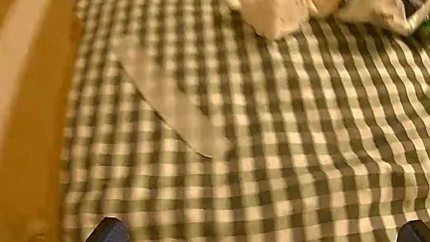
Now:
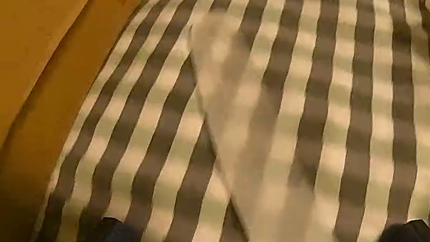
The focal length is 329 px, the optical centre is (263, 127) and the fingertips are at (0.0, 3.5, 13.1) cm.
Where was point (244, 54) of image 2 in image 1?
[143, 51]
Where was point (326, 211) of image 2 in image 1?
[193, 100]
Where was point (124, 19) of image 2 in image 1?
[74, 51]
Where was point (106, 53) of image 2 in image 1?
[74, 69]
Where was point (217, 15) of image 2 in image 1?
[124, 37]
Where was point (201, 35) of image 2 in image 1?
[120, 49]
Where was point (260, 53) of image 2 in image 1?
[150, 49]
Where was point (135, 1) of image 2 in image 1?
[76, 40]
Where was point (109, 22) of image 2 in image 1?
[68, 53]
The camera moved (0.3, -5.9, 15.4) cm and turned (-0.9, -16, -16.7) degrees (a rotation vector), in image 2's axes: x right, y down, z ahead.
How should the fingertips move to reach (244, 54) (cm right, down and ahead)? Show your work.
Match in image 1: (143, 51)
Lens distortion: too large to triangulate
Depth by eye ~ 14.9 cm
Right of the camera = (x - centre x) * depth / focal length = (244 - 263) * 14.9 / 329 = -0.9 cm
Down from the camera = (y - centre y) * depth / focal length = (54 - 127) * 14.9 / 329 = -3.3 cm
From the fingertips = (right, down, depth) - fingertips = (-0.9, -3.3, 14.9) - (0.0, 3.5, 13.1) = (-0.9, -6.8, 1.8) cm
Is that point where the fingertips would close? no
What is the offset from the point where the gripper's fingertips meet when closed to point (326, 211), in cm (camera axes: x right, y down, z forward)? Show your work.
Match in image 1: (193, 100)
Lens distortion: small
Without the rotation = (193, 100) rotated by (0.9, 16, 16.7) degrees = (296, 90)
Parallax in y = 90 - 211 = -121 px
Pixels from centre = 90 - 127 = -37 px
Depth = (focal length * move down - pixels from centre * move ahead) / parallax = (329 * (-5.9) - (-37) * 15.4) / (-121) = (-1941.1 - (-569.8)) / (-121) = -1371.3 / (-121) = 11.3 cm
Right of the camera = (x - centre x) * depth / focal length = (326 - 263) * 11.3 / 329 = 2.2 cm
Down from the camera = (y - centre y) * depth / focal length = (211 - 127) * 11.3 / 329 = 2.9 cm
From the fingertips = (right, down, depth) - fingertips = (2.2, 2.9, 11.3) - (0.0, 3.5, 13.1) = (2.2, -0.6, -1.8) cm
Is that point where the fingertips would close? maybe
